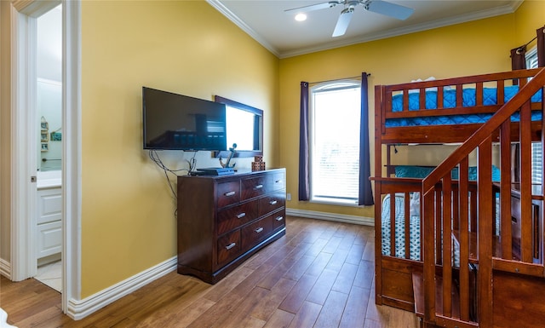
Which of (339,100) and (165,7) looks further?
(339,100)

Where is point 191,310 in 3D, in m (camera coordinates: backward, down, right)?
(-1.75, 1.05, -0.58)

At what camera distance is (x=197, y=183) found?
86.5 inches

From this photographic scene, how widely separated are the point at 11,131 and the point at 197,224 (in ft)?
5.74

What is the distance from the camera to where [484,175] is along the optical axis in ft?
4.10

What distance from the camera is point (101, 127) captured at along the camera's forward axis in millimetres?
1806

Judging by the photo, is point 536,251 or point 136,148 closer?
point 536,251

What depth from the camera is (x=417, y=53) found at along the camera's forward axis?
354 centimetres

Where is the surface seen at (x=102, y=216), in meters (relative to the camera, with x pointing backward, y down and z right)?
(-1.81, 0.39, -1.26)

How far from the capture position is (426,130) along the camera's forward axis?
67.4 inches

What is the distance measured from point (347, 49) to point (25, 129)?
13.5 feet

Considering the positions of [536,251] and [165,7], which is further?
[165,7]

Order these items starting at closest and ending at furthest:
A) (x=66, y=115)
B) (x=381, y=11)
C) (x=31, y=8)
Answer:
(x=66, y=115) → (x=31, y=8) → (x=381, y=11)

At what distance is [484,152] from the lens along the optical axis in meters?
1.25

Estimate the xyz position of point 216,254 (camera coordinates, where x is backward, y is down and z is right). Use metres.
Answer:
(-2.16, 0.80, -0.49)

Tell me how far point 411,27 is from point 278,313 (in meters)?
4.02

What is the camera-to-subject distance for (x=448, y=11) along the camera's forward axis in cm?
313

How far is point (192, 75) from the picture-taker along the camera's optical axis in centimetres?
261

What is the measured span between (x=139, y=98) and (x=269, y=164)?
8.19 ft

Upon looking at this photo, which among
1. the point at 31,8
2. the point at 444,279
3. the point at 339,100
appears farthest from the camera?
the point at 339,100

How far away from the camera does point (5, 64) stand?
2145 millimetres

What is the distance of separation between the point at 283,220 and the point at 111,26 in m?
2.74

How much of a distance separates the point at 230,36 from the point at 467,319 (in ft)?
11.6
